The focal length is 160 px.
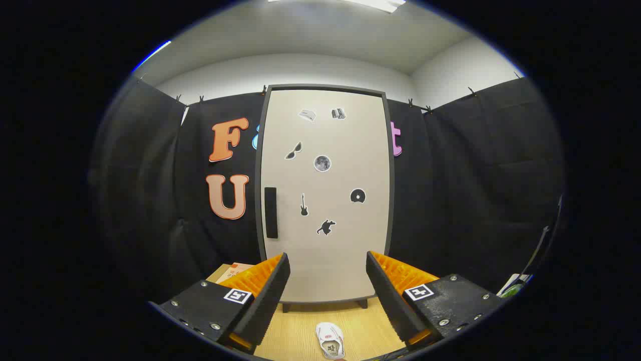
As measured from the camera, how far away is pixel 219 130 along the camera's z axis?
0.871m

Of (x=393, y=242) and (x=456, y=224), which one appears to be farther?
(x=393, y=242)

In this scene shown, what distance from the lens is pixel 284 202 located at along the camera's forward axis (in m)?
0.396

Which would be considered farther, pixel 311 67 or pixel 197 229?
pixel 311 67

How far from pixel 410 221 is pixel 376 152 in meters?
0.911

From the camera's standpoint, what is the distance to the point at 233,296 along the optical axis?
6.2 centimetres

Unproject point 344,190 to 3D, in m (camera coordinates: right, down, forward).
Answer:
(0.050, 0.009, 0.414)

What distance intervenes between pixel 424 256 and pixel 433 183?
669mm

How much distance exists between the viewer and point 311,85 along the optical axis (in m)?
0.401

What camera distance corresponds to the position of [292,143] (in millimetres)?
397

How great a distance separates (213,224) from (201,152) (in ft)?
1.836

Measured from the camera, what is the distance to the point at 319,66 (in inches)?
46.97

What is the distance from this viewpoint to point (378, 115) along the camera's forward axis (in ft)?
1.386

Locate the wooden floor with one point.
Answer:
[295,333]

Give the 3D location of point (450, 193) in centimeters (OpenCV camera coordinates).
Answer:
(87.0, 4.9, 89.0)

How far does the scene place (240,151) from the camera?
892mm

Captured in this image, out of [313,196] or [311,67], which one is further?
[311,67]

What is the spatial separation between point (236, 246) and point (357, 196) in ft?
2.981
